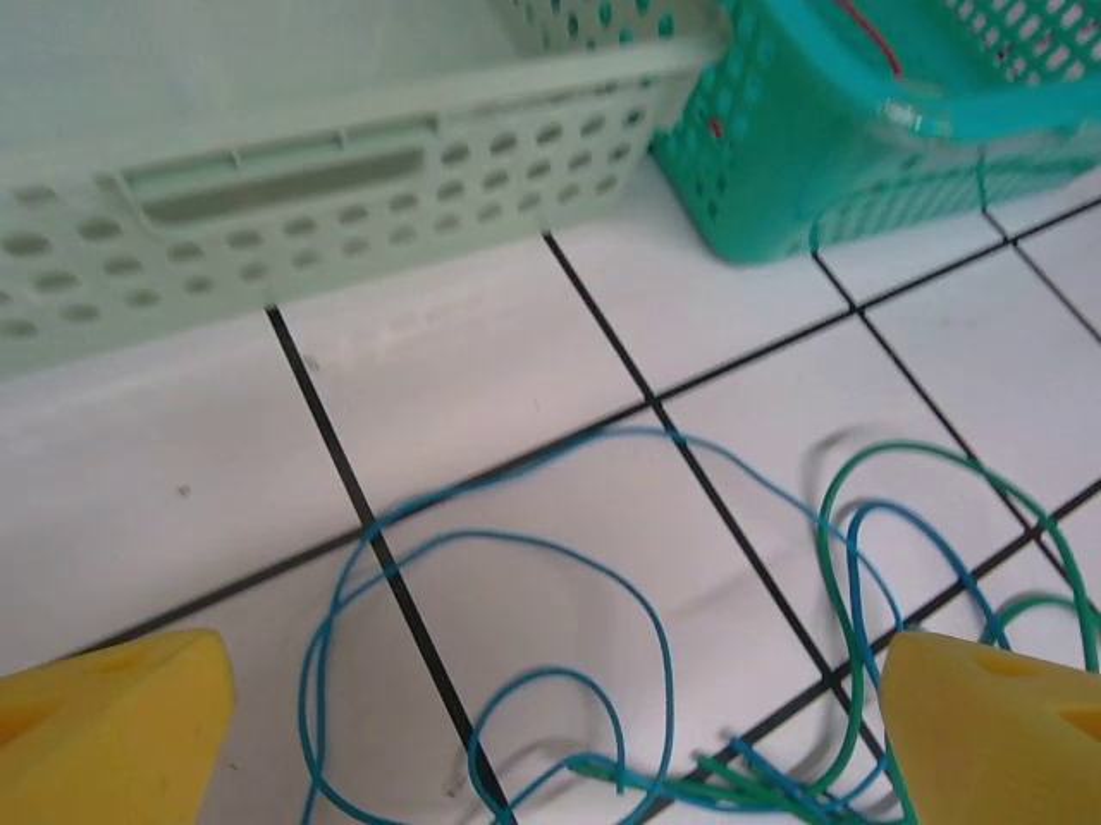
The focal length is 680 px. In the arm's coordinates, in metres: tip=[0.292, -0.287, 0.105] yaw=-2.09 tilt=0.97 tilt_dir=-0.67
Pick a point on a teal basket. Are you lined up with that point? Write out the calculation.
Teal basket: at (800, 150)
Where the gripper would land if lowered straight down: (476, 716)
Gap right in the picture ≈ 0.077 m
Gap up in the picture ≈ 0.147 m
Picture right, in the arm's axes = (cos(yaw), sin(yaw)) = (cos(-2.09), sin(-2.09)) = (-0.496, -0.868)
Picture up, in the arm's axes = (-sin(yaw), cos(yaw)) = (0.868, -0.496)
Move = gap right × picture right + gap up × picture up = 0.077 × (-0.496, -0.868) + 0.147 × (0.868, -0.496) = (0.089, -0.140) m
Goal = tip + move = (0.292, -0.287) + (0.089, -0.140) = (0.381, -0.427) m
Length of the move = √(0.089² + (-0.140)²) = 0.166 m
Lined up (within 0.02 m)? 0.166 ≥ 0.02, so no
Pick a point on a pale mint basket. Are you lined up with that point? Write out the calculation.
Pale mint basket: at (212, 162)
Where the gripper would land if lowered straight down: (476, 716)
Gap right in the picture ≈ -0.071 m
Gap up in the picture ≈ 0.101 m
Picture right, in the arm's axes = (cos(yaw), sin(yaw)) = (cos(-2.09), sin(-2.09)) = (-0.496, -0.868)
Picture up, in the arm's axes = (-sin(yaw), cos(yaw)) = (0.868, -0.496)
Move = gap right × picture right + gap up × picture up = -0.071 × (-0.496, -0.868) + 0.101 × (0.868, -0.496) = (0.123, 0.012) m
Goal = tip + move = (0.292, -0.287) + (0.123, 0.012) = (0.415, -0.275) m
Length of the move = √(0.123² + 0.012²) = 0.124 m
Lined up (within 0.02 m)? 0.124 ≥ 0.02, so no
